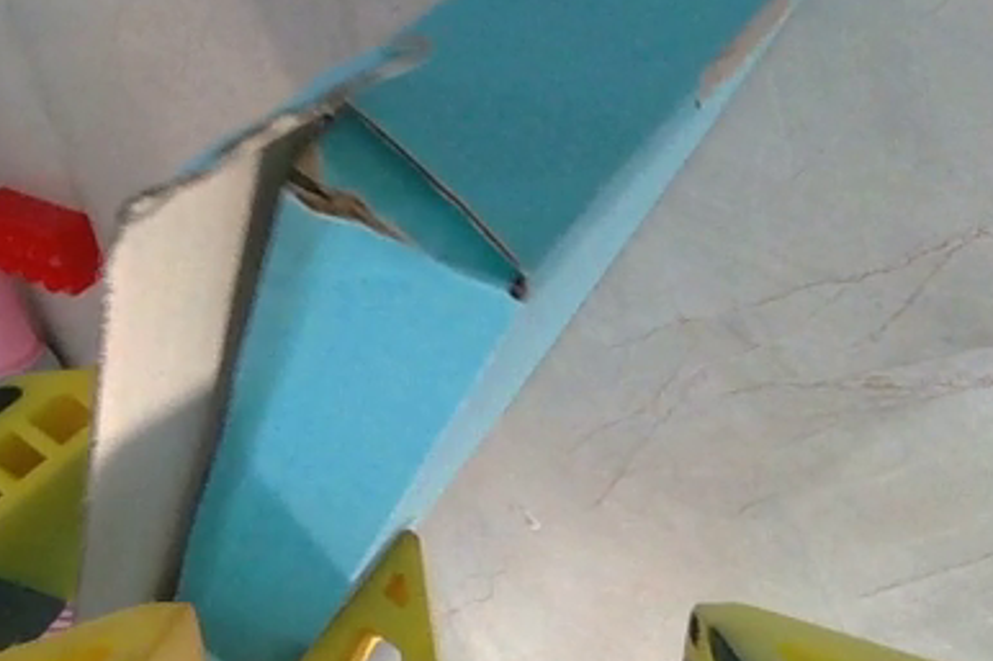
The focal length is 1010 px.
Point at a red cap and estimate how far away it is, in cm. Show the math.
Pixel: (34, 240)
Endpoints: (22, 280), (48, 202)
Span in pixels = sqrt((48 - 22)^2 + (280 - 202)^2) = 82 px
Actual span ≈ 3.6 cm
Depth = focal length * actual span / span in pixels = 1010 * 3.6 / 82 = 44.3 cm
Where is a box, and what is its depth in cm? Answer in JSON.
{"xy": [592, 93], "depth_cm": 12.6}
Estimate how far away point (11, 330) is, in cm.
48.8
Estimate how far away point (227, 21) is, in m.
0.308
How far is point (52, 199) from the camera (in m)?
0.438
